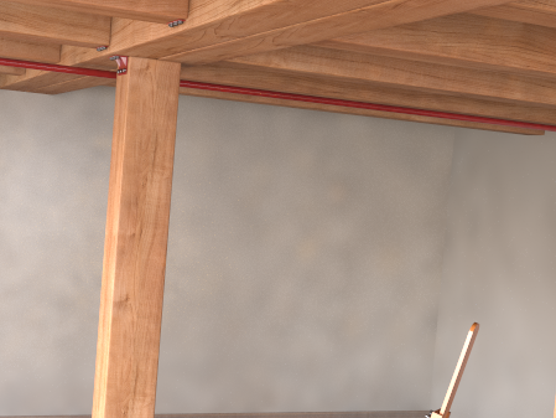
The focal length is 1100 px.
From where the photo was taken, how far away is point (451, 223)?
12.2m

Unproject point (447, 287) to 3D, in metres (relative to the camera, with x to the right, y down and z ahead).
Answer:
(1.90, 0.87, 12.16)

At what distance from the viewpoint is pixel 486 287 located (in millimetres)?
11426

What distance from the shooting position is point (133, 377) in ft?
20.5

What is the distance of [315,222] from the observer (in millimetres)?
11695

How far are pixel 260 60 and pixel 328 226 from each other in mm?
5487

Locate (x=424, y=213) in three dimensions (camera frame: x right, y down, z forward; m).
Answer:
(1.63, 0.06, 12.17)

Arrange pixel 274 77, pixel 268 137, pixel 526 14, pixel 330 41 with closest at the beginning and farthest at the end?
pixel 526 14, pixel 330 41, pixel 274 77, pixel 268 137

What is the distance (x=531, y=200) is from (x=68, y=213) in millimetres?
4533

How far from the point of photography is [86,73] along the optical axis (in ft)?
22.7

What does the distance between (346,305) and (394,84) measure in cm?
536

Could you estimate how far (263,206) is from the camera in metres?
11.5

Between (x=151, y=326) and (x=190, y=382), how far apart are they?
5.15 meters

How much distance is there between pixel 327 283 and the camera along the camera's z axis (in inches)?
464

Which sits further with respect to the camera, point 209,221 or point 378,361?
point 378,361

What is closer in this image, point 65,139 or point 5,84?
point 5,84

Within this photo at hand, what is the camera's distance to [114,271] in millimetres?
6174

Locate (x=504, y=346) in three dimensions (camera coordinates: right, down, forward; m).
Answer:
(2.31, 1.40, 11.03)

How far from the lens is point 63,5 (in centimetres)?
469

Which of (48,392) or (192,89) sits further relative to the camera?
(48,392)

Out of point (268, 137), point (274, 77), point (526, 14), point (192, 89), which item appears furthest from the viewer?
point (268, 137)

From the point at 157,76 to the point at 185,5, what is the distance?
1.51 m

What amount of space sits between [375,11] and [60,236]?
7.42m
